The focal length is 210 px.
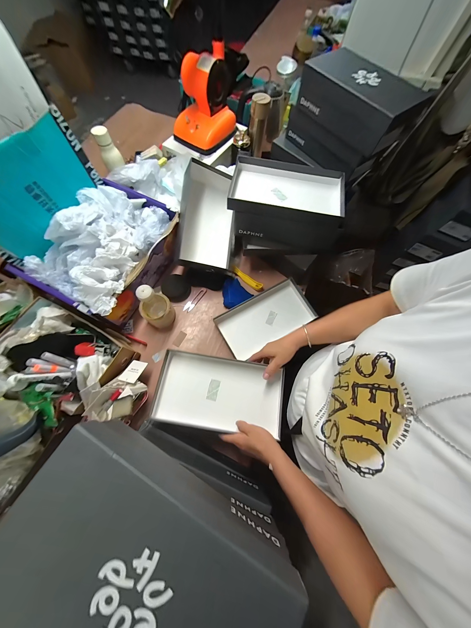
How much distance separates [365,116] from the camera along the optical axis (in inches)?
20.05

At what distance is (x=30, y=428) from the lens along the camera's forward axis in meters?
0.432

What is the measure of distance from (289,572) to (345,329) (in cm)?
36.6

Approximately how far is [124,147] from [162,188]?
1.668ft

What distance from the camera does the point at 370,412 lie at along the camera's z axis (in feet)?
0.758

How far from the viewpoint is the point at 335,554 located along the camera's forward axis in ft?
0.919

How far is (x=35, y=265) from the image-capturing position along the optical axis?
573mm

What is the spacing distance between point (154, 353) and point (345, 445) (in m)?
0.558

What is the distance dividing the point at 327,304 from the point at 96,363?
3.476ft

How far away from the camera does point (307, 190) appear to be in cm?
62.1

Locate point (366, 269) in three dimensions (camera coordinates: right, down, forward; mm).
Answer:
(738, -250, 1159)

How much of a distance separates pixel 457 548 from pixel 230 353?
1.693 ft

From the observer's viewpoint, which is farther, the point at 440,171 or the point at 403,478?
the point at 440,171

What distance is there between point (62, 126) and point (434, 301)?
0.841m

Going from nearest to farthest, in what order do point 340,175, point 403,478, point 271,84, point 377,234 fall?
point 403,478 < point 340,175 < point 271,84 < point 377,234

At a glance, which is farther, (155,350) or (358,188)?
(358,188)

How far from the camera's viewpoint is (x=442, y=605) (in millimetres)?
144

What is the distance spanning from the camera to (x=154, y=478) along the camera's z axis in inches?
9.22

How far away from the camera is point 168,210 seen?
2.111ft

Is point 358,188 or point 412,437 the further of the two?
point 358,188

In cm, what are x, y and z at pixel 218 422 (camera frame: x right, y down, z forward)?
(-4.1, 25.7, 48.5)

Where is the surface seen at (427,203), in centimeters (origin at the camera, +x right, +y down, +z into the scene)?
(79.3, -45.6, 84.8)

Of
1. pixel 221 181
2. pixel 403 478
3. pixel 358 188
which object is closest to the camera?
pixel 403 478
